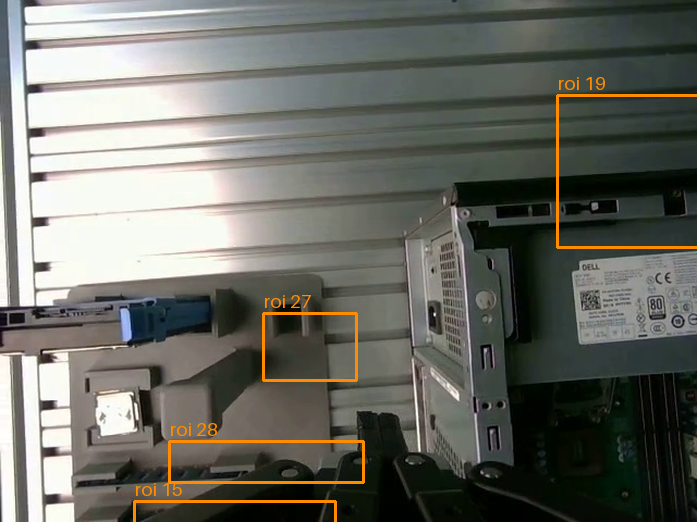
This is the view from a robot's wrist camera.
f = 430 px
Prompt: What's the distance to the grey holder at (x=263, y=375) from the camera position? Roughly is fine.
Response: About 37 centimetres

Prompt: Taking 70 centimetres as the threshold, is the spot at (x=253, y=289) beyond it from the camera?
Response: No

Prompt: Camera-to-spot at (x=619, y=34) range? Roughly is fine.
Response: About 39 centimetres

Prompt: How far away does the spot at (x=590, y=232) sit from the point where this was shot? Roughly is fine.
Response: About 22 centimetres

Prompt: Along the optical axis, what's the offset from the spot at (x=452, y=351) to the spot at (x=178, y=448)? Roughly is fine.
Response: About 7 centimetres

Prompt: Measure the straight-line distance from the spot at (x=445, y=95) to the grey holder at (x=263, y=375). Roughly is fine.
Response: About 30 centimetres

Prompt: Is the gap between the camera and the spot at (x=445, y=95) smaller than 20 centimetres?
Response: No

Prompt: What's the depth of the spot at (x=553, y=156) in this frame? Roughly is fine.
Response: About 38 centimetres

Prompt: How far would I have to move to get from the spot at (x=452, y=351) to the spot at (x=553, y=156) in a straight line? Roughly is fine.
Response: About 21 centimetres

